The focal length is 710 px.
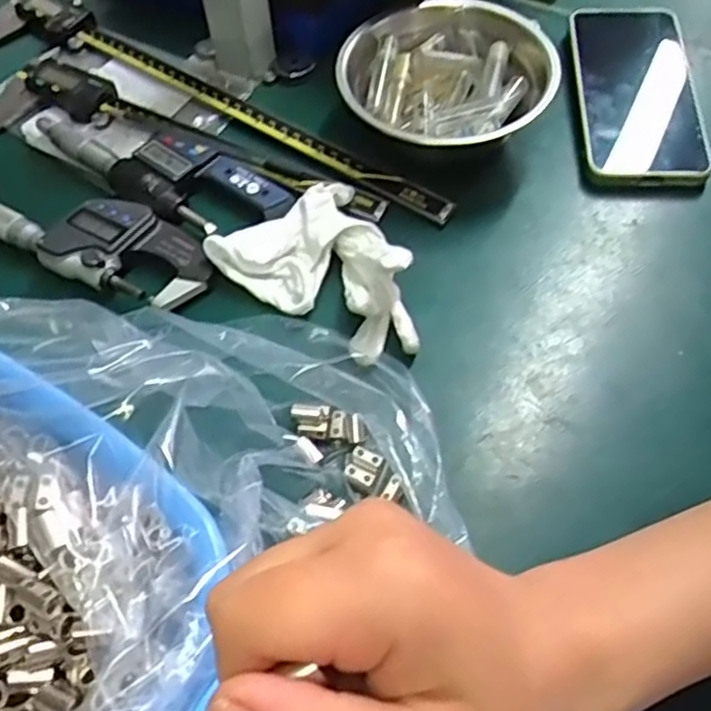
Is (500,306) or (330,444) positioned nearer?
(330,444)

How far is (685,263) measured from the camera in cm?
40.2

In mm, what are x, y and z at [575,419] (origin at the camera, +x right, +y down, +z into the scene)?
(109, 32, 350)

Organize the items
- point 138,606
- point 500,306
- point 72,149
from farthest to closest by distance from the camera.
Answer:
point 72,149 > point 500,306 > point 138,606

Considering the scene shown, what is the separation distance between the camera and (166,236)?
1.338ft

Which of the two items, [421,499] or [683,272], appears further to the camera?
[683,272]

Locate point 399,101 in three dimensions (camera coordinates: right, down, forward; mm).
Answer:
(26, -154, 427)

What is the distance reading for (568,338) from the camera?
373 millimetres

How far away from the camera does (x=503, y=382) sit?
0.36 m

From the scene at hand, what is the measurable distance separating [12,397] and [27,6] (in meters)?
0.38

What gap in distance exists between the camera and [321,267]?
1.270 feet

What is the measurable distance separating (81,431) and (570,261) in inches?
10.69

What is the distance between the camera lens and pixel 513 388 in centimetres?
36.1

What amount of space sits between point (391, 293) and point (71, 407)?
169 millimetres

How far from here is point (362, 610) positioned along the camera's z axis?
15.6 centimetres

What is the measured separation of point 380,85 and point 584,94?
13.6 cm

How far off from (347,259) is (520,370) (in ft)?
0.37

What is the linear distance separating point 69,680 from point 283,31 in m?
0.43

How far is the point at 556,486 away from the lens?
33.6cm

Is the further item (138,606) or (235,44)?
(235,44)

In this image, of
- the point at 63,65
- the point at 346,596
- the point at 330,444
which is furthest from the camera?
the point at 63,65

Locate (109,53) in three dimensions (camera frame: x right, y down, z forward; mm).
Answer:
(-177, -217, 510)

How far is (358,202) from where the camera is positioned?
428 mm
